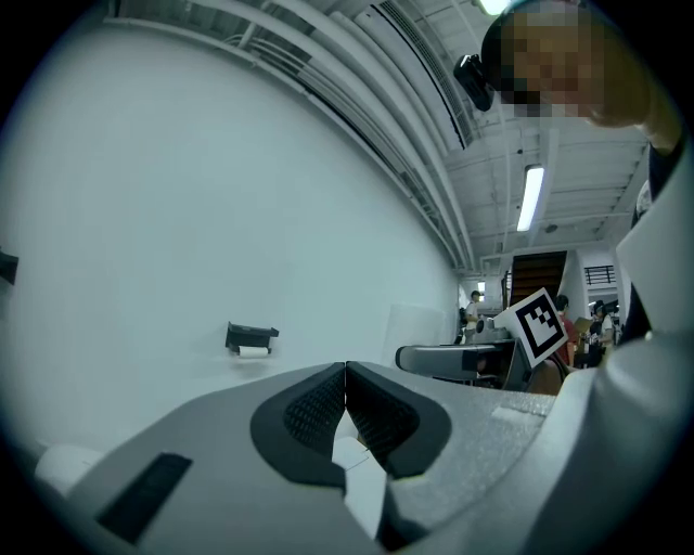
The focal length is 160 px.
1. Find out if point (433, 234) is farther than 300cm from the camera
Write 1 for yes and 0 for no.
0
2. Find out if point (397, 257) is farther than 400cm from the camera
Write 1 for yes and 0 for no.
0
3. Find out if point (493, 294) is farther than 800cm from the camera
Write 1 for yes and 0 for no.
0
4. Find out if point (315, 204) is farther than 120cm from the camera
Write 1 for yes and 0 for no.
0
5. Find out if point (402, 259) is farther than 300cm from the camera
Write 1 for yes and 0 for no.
0
